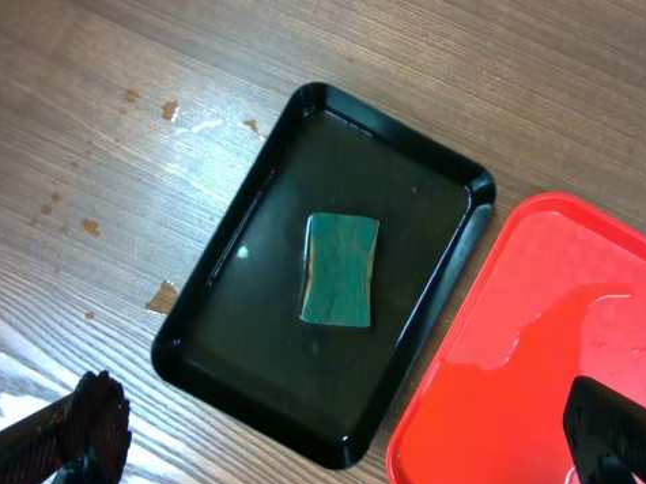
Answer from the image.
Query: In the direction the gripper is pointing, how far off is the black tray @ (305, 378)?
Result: roughly 22.0 cm
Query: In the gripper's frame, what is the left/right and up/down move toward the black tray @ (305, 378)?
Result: 3.5 cm left; 19.8 cm down
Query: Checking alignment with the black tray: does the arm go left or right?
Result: left
